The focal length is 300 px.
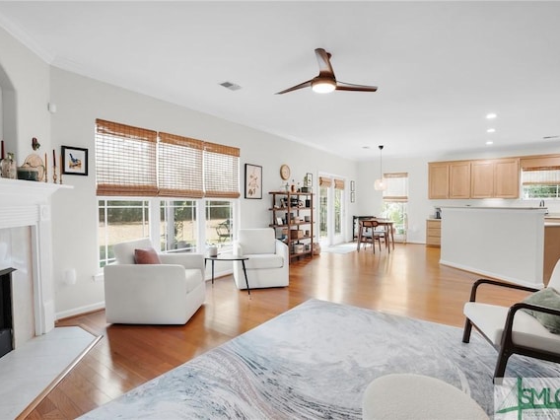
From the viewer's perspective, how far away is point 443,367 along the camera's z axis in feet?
7.66

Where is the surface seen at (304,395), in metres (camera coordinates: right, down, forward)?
(0.16, 1.23, 2.00)

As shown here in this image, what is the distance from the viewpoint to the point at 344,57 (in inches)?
123

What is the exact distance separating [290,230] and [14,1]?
5148mm

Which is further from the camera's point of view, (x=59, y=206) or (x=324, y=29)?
(x=59, y=206)

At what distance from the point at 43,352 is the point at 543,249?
21.0 feet

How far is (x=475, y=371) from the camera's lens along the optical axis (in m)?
2.27

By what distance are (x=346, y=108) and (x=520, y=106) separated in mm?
2691

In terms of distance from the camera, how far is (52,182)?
3151mm

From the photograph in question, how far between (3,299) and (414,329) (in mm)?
3703

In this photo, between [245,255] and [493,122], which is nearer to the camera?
[245,255]

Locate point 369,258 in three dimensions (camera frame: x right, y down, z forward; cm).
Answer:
(200, 109, 679)

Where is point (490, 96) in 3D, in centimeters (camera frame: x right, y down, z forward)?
(296, -160, 426)

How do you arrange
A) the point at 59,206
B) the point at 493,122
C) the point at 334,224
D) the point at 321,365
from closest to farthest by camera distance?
1. the point at 321,365
2. the point at 59,206
3. the point at 493,122
4. the point at 334,224

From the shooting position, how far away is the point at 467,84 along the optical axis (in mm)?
3830

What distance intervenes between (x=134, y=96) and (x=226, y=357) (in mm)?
3377

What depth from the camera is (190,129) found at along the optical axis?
183 inches

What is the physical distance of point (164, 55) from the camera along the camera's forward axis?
3.09 m

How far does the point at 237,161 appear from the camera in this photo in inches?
216

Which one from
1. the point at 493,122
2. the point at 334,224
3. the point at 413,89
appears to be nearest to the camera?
the point at 413,89

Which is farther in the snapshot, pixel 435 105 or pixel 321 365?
pixel 435 105

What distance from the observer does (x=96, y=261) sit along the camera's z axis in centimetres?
359

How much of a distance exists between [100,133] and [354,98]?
11.0 ft
